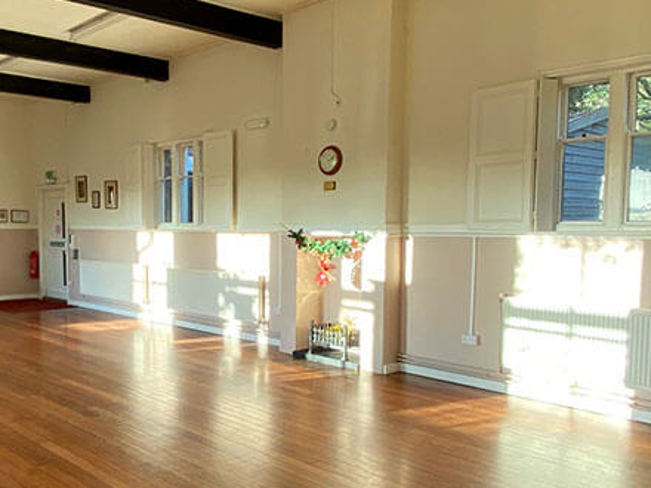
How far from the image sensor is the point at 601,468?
4.34 meters

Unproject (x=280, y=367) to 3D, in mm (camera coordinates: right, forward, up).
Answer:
(-460, 6740, -1193)

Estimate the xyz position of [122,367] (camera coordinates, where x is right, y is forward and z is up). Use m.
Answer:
(-1.94, 6.42, -1.18)

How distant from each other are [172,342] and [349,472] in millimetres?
4451

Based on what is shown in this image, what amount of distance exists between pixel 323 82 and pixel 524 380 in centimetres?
330

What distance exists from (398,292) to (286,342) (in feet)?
4.39

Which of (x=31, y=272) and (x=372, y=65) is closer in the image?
(x=372, y=65)

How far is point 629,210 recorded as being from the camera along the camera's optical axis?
5644mm

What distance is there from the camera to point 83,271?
1087cm

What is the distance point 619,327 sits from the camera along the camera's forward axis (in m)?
5.54

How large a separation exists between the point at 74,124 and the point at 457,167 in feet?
23.2

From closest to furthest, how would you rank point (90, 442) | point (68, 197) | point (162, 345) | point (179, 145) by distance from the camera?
point (90, 442) → point (162, 345) → point (179, 145) → point (68, 197)

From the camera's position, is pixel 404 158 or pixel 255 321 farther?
pixel 255 321

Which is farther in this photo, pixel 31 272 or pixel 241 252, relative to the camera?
pixel 31 272

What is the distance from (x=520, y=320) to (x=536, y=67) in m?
1.92

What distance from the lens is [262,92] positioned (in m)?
8.21

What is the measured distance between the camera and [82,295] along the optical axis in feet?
36.1

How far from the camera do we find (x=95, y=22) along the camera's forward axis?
24.8 ft

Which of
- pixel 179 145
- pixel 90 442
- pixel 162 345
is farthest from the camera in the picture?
pixel 179 145

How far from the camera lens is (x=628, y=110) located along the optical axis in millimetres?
5672

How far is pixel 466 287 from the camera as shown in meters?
6.38

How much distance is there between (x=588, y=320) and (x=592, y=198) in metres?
0.90

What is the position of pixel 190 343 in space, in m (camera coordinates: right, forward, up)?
(-1.56, 7.89, -1.15)
